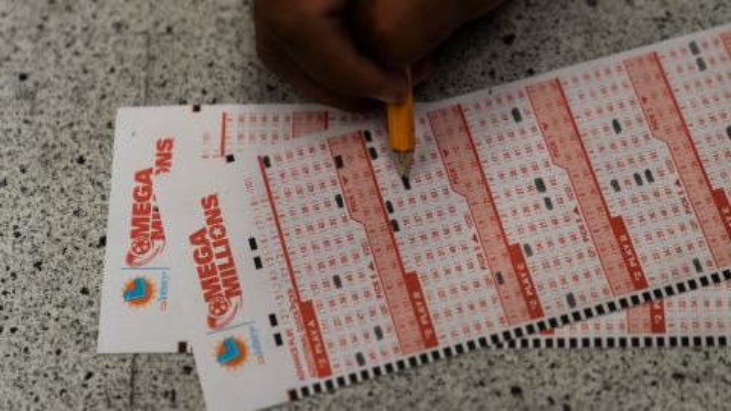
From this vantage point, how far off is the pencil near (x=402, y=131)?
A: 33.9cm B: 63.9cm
A
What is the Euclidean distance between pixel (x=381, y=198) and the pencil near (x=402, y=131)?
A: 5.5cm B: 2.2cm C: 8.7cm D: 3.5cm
B
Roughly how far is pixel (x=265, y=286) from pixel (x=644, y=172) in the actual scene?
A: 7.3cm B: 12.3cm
B
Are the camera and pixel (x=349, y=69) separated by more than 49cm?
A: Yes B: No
B
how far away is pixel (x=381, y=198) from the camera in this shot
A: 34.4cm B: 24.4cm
A
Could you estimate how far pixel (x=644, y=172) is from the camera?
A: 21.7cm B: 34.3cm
B
